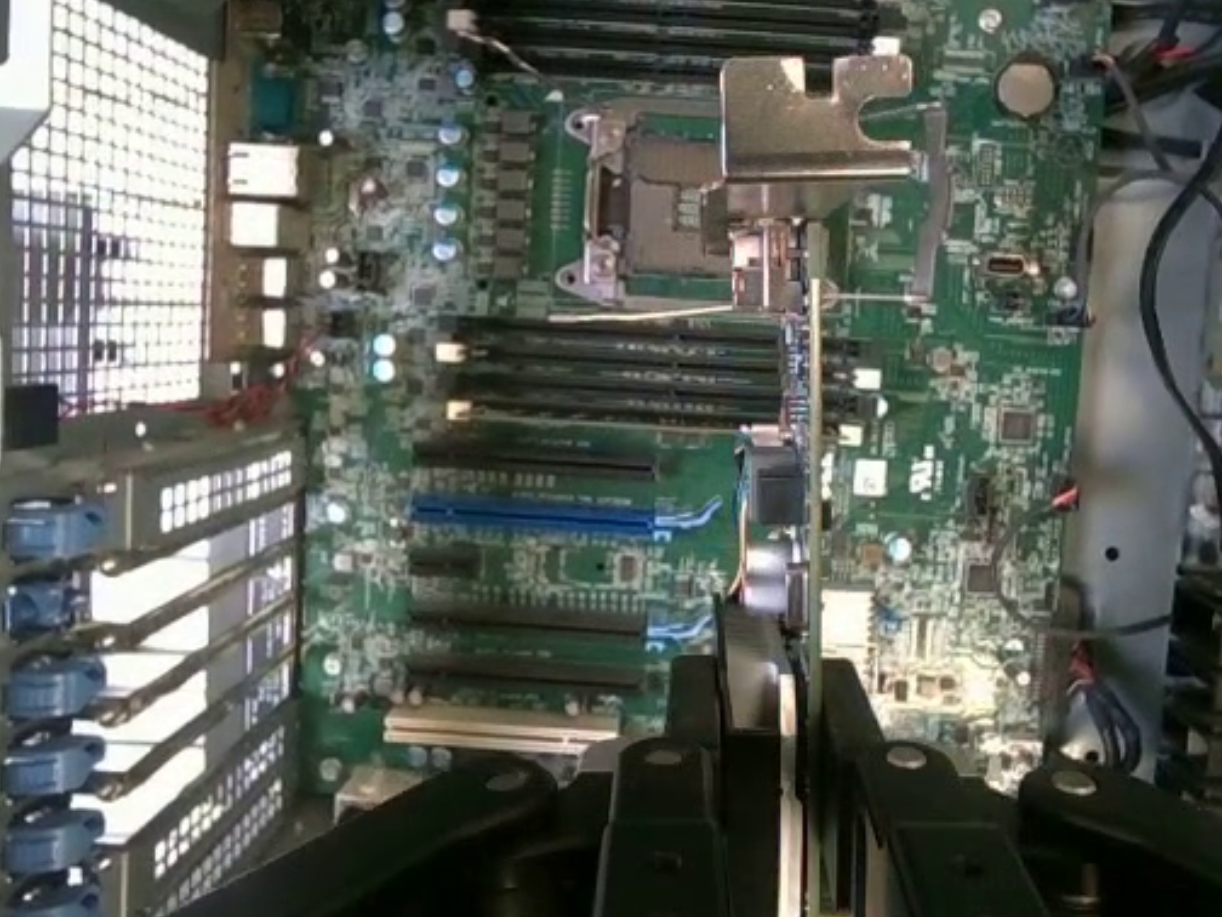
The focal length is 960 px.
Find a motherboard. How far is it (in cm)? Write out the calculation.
Position in the image: (534, 384)
Edges: (283, 365), (1078, 375)
Size in pixels = √((1078 - 283)² + (375 - 365)²) = 795 px
Real size ≈ 28.8 cm
Depth = focal length × real size / size in pixels = 960 × 28.8 / 795 = 34.8 cm
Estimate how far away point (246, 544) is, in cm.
31.4
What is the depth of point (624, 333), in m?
0.346
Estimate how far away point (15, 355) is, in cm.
22.4
